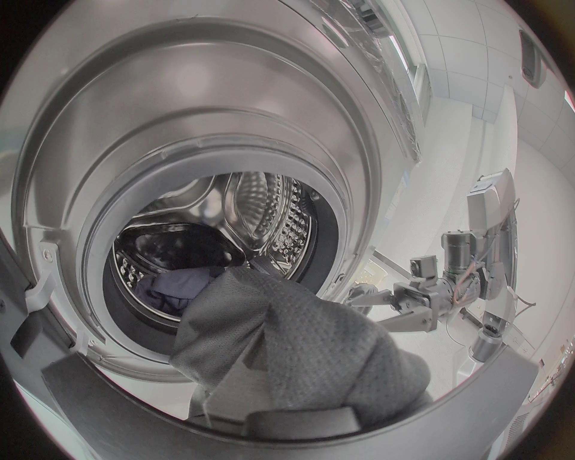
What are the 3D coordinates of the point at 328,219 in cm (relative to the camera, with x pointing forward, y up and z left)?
(19.7, 1.2, -5.3)

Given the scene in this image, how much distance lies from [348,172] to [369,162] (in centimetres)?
3.6

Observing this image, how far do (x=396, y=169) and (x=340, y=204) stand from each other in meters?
0.142

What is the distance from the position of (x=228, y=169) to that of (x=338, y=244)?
17.5 centimetres

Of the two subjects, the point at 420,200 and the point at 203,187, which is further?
the point at 420,200

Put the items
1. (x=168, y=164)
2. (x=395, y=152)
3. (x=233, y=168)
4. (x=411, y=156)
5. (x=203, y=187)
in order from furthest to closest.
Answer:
(x=203, y=187)
(x=411, y=156)
(x=395, y=152)
(x=233, y=168)
(x=168, y=164)

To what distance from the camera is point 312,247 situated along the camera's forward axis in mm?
275

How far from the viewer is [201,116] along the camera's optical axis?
6.7 cm

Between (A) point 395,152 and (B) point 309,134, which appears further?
(A) point 395,152

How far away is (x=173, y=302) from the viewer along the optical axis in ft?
0.843

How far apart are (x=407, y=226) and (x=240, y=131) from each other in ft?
8.257

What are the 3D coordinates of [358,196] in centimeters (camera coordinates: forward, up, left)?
(19.2, 4.4, -9.3)

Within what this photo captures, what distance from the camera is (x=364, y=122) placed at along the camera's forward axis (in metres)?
0.125

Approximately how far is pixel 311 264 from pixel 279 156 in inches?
8.48

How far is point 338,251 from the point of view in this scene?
22.1cm

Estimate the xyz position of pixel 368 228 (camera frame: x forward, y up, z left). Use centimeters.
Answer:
(24.9, 0.2, -13.9)

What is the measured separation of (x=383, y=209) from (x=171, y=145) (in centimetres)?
29.3

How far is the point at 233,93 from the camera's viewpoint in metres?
0.069

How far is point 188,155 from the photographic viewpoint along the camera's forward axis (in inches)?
2.76

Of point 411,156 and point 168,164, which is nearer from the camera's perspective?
point 168,164

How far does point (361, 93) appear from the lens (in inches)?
4.05

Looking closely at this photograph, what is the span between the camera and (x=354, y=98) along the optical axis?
104 millimetres

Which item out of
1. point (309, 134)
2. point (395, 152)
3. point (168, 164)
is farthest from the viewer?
point (395, 152)
